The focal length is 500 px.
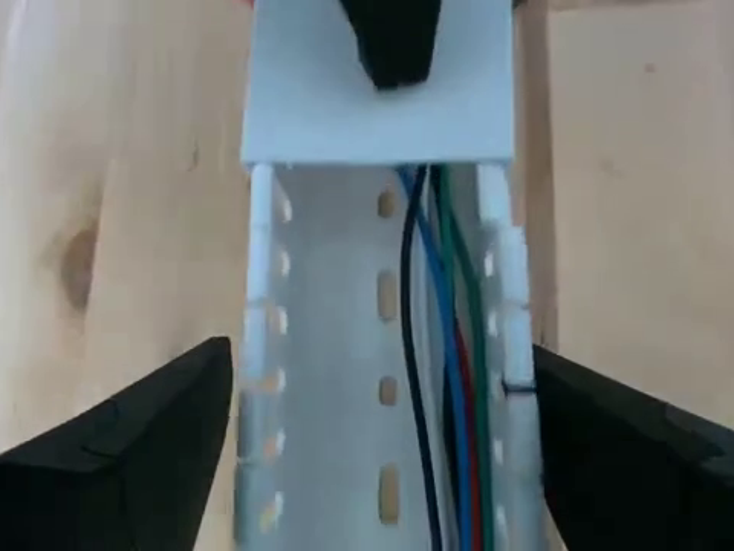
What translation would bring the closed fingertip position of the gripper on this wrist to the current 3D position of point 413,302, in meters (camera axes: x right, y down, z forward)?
(0.011, -0.013, 0.021)

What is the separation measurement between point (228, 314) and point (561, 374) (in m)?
0.095

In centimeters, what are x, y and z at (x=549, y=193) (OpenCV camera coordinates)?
(5.3, -2.4, 14.8)

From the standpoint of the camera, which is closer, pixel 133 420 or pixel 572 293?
pixel 133 420

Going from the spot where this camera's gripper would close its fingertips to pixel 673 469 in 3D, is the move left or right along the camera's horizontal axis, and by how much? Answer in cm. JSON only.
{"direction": "right", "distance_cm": 3.7}

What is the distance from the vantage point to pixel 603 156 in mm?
150

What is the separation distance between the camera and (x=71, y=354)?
0.147 m

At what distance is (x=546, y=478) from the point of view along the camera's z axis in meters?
0.092

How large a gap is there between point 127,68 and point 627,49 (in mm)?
163

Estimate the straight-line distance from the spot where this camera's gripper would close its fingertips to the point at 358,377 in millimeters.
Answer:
20

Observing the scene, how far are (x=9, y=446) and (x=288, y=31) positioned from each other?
14.5 centimetres

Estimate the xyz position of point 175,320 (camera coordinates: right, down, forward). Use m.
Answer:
(-0.059, 0.014, 0.147)

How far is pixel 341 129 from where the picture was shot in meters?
0.100

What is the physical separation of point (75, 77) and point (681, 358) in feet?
0.692

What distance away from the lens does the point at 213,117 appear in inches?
6.32

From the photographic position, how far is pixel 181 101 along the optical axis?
16.3 cm

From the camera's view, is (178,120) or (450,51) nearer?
(450,51)

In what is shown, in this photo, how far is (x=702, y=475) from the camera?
61 millimetres

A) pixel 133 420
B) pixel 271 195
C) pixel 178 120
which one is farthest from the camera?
pixel 178 120

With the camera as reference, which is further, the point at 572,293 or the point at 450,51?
the point at 572,293

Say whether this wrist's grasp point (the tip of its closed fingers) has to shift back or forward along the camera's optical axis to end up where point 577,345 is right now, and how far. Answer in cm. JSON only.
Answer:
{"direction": "forward", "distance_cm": 2.9}

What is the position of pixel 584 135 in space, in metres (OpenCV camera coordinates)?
(0.064, -0.041, 0.151)

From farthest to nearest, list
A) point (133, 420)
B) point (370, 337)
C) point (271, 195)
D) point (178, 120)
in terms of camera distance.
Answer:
point (178, 120), point (370, 337), point (271, 195), point (133, 420)

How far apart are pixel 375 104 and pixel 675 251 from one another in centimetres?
9.7

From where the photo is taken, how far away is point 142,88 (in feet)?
0.542

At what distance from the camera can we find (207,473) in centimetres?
8.8
